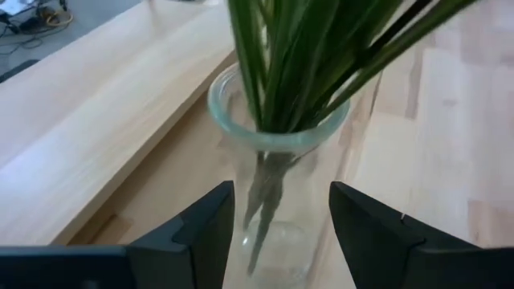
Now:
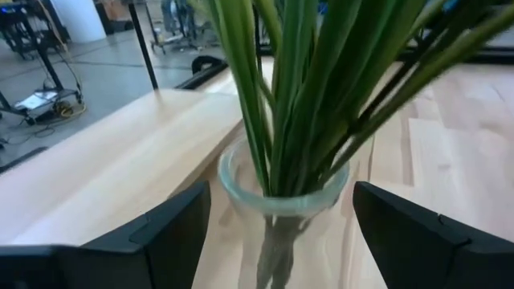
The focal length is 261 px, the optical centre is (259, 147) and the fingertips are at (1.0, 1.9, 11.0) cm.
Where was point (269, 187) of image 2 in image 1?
[262, 121]
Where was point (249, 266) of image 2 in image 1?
[241, 192]
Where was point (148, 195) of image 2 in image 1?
[146, 117]
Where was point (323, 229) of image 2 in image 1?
[314, 166]
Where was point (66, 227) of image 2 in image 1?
[64, 148]
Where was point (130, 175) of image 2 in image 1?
[127, 95]
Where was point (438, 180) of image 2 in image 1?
[441, 115]
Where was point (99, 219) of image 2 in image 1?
[96, 141]
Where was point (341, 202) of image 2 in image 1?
[340, 133]
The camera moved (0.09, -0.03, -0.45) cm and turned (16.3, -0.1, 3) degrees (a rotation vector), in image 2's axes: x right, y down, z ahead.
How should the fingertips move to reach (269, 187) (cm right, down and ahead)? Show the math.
Match in image 1: (262, 121)
Lens distortion: small
With the camera's turn undone = (262, 121) rotated by (-16.3, 0.1, -3) degrees = (263, 196)
Disparity in y = 196 - 187 = 9 px, too small to triangulate
Depth by eye: about 10.0 cm
Right of the camera = (x - centre x) * depth / focal length = (269 - 259) * 10.0 / 261 = 0.4 cm
Down from the camera = (y - centre y) * depth / focal length = (187 - 147) * 10.0 / 261 = 1.5 cm
From the fingertips = (right, down, depth) - fingertips = (0.4, 1.5, 10.0) - (1.0, 1.9, 11.0) = (-0.6, -0.4, -1.0) cm
Would closing now pinch that exact spot? yes
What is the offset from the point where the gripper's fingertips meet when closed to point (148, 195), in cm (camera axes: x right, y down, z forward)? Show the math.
Match in image 1: (146, 117)
Lens distortion: small
With the camera's turn undone = (146, 117) rotated by (-16.3, 0.1, -3) degrees = (146, 198)
Disparity in y = 198 - 195 = 3 px, too small to triangulate
Depth by eye: about 24.3 cm
Right of the camera = (x - centre x) * depth / focal length = (148 - 259) * 24.3 / 261 = -10.3 cm
Down from the camera = (y - centre y) * depth / focal length = (195 - 147) * 24.3 / 261 = 4.5 cm
From the fingertips = (right, down, depth) - fingertips = (-10.3, 4.5, 24.3) - (1.0, 1.9, 11.0) = (-11.3, 2.6, 13.3) cm
Would closing now pinch that exact spot? no
